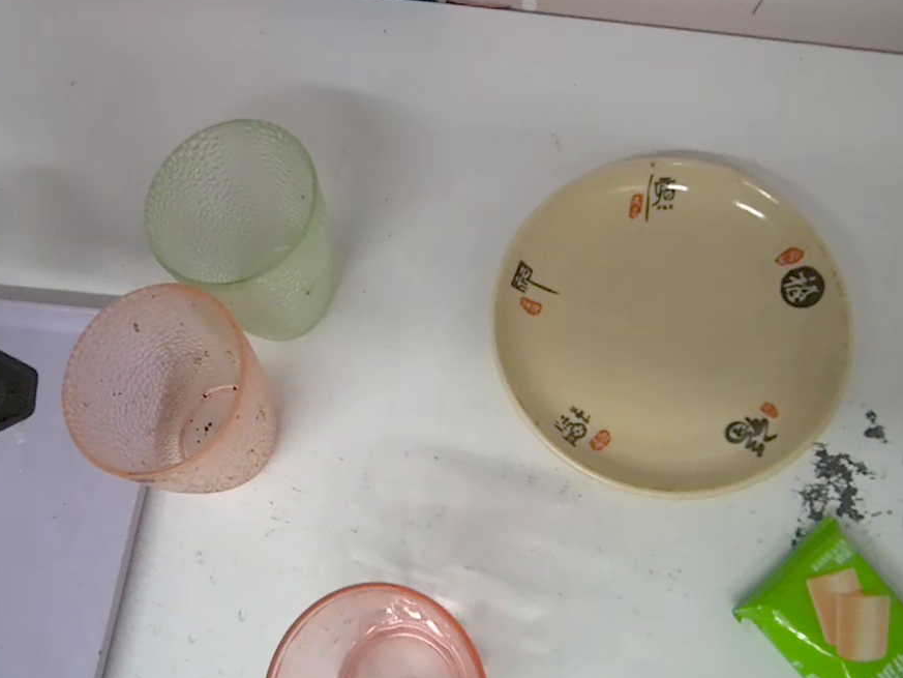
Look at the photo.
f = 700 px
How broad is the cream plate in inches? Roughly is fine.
6
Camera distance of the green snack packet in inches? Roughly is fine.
10
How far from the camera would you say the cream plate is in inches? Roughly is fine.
13
